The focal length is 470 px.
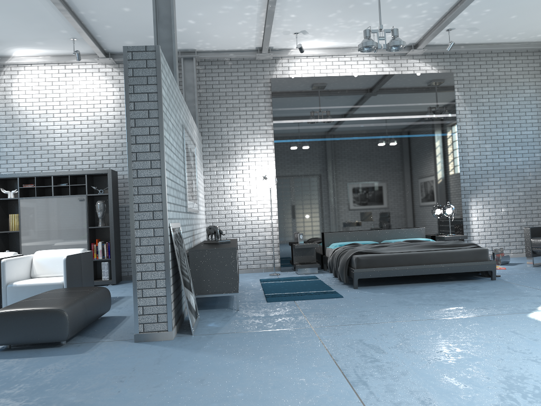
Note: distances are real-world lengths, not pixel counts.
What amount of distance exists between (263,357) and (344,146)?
19.0 ft

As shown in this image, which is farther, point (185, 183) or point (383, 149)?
point (383, 149)

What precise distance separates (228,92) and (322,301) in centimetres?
470

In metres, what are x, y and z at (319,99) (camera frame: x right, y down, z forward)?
(0.89, -1.88, 8.51)

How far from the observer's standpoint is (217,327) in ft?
14.1

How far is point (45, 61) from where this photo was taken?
26.6 feet

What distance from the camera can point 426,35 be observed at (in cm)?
807

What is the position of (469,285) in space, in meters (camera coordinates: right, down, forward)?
(2.50, 1.04, 5.88)

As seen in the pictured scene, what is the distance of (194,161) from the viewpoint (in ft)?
21.8

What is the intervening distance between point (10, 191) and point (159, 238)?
203 inches

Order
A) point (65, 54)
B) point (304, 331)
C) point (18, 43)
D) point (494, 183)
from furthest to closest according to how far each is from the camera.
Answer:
point (494, 183) > point (65, 54) > point (18, 43) > point (304, 331)

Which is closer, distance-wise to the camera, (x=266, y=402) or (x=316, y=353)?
(x=266, y=402)

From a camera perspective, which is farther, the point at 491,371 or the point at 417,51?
the point at 417,51

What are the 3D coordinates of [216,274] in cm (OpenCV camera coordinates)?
(-58, 76, 503)

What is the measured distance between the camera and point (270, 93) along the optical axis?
28.2 ft

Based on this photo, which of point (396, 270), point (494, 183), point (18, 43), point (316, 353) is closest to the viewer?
point (316, 353)

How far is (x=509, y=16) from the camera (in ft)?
24.6

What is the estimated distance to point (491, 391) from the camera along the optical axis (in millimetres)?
2485

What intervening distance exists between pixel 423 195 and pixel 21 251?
7.00 meters

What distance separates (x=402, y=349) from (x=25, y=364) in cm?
273

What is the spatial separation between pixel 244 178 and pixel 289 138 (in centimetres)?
110

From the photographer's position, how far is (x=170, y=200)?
425 cm

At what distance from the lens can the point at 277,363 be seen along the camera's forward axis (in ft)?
10.3
